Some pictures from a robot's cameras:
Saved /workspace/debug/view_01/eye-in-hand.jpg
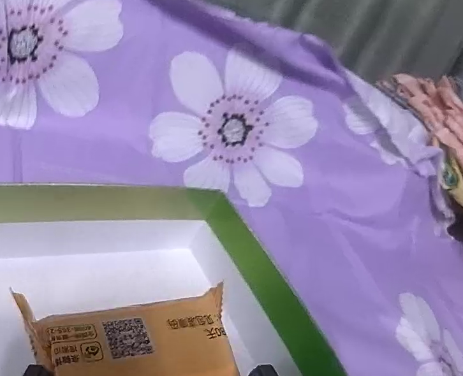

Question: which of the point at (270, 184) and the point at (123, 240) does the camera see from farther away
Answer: the point at (270, 184)

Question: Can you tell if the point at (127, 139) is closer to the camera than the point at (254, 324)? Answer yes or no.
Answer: no

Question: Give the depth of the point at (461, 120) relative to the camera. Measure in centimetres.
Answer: 70.9 cm

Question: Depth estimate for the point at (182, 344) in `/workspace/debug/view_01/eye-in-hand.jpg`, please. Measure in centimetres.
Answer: 11.9 cm

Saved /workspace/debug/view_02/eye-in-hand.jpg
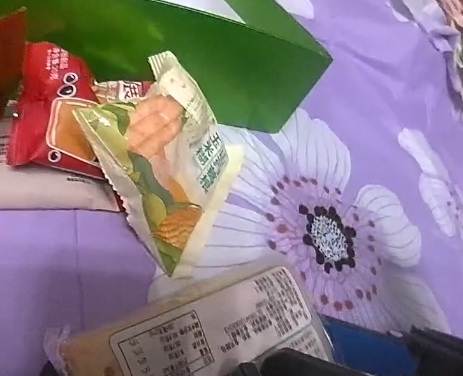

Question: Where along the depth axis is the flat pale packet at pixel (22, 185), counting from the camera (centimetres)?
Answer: 14.0 cm

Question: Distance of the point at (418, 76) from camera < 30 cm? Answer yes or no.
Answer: no

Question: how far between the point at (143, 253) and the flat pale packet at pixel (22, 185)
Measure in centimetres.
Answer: 5.8 cm

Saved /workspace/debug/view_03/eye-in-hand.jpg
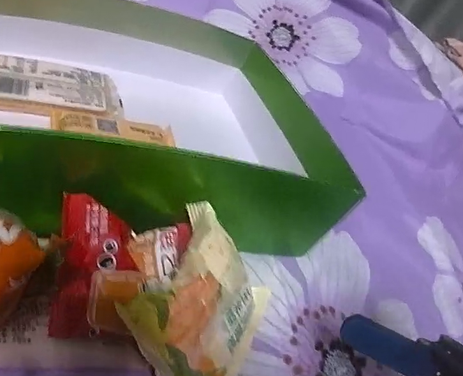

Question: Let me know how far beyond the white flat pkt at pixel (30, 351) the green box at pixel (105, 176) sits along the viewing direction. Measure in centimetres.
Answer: 3.5 cm

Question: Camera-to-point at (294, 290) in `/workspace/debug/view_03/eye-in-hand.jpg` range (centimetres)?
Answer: 25.7 cm

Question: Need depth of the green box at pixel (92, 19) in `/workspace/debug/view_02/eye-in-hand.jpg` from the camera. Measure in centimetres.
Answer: 16.5 cm

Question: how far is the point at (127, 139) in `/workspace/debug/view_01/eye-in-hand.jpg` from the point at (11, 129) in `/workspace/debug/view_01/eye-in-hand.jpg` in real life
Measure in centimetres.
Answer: 14.9 cm

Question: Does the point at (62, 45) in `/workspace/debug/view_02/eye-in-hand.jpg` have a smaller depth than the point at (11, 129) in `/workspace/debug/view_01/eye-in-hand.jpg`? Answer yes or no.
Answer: yes

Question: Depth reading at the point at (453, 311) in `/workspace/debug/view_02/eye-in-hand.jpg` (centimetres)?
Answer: 27.4 cm

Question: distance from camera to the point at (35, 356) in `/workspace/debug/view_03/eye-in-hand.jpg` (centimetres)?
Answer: 13.5 cm

